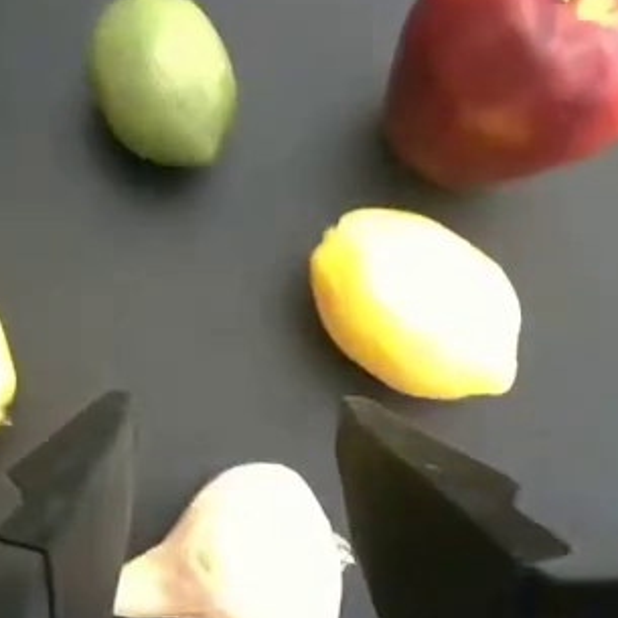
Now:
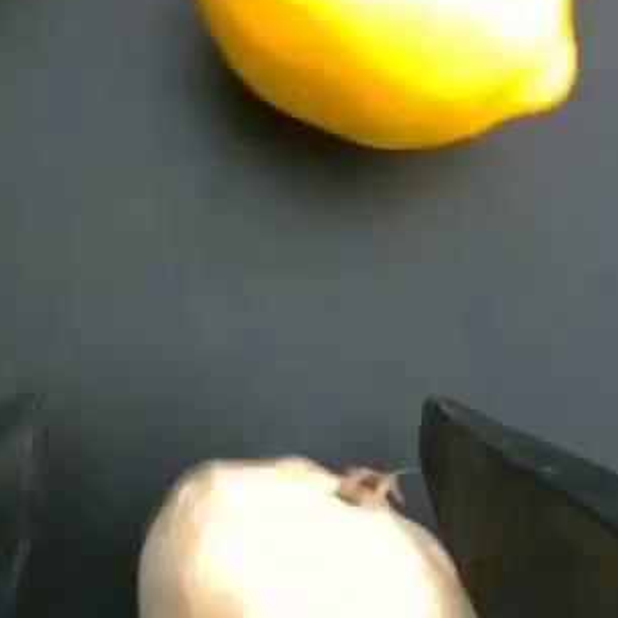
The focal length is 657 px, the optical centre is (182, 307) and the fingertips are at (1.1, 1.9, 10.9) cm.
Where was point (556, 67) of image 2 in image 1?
[505, 376]
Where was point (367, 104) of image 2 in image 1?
[399, 368]
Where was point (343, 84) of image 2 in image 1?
[388, 355]
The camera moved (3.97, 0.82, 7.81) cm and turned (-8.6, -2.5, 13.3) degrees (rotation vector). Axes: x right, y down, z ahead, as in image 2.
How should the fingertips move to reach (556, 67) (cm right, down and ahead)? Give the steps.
Same point in image 1: (505, 376)
Lens distortion: small
Without the rotation = (505, 376) rotated by (8.6, 2.5, -13.3) degrees = (539, 197)
Disparity in y = 197 - 67 = 130 px
Pixels from centre = 197 - 307 = -110 px
Depth = (focal length * move down - pixels from centre * move ahead) / disparity = (657 * 0.82 - (-110) * 7.81) / 130 = (538.74 - (-859.1)) / 130 = 1397.84 / 130 = 10.8 cm
Right of the camera = (x - centre x) * depth / focal length = (556 - 182) * 10.8 / 657 = 6.1 cm
Down from the camera = (y - centre y) * depth / focal length = (67 - 307) * 10.8 / 657 = -3.9 cm
From the fingertips = (right, down, depth) - fingertips = (6.1, -3.9, 10.8) - (1.1, 1.9, 10.9) = (5.0, -5.8, -0.1) cm
Between the fingers? no
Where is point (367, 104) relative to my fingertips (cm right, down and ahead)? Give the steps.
Same point in image 1: (399, 368)
Lens distortion: small
Without the rotation = (399, 368) rotated by (8.6, 2.5, -13.3) degrees = (429, 214)
Disparity in y = 214 - 104 = 110 px
Pixels from centre = 214 - 307 = -93 px
Depth = (focal length * move down - pixels from centre * move ahead) / disparity = (657 * 0.82 - (-93) * 7.81) / 110 = (538.74 - (-726.33)) / 110 = 1265.07 / 110 = 11.5 cm
Right of the camera = (x - centre x) * depth / focal length = (367 - 182) * 11.5 / 657 = 3.2 cm
Down from the camera = (y - centre y) * depth / focal length = (104 - 307) * 11.5 / 657 = -3.6 cm
From the fingertips = (right, down, depth) - fingertips = (3.2, -3.6, 11.5) - (1.1, 1.9, 10.9) = (2.1, -5.5, 0.6) cm
Between the fingers? no
